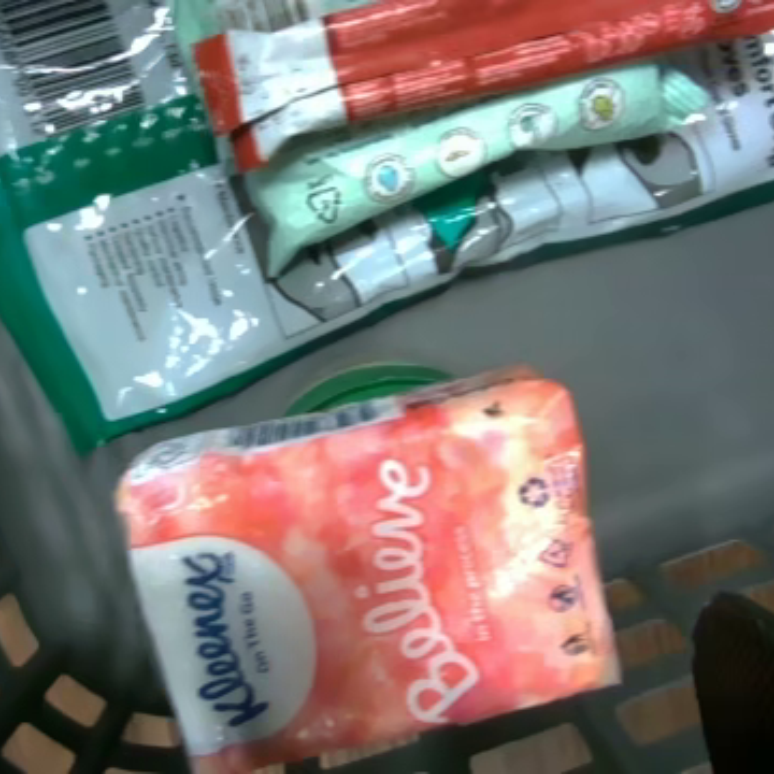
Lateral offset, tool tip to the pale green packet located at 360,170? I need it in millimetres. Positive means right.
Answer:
+5
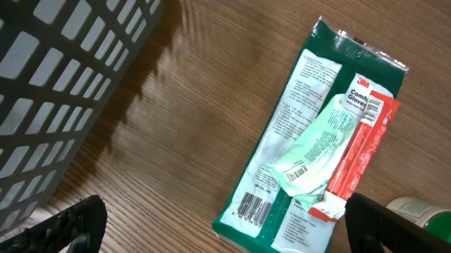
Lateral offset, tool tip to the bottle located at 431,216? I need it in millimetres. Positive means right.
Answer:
+212
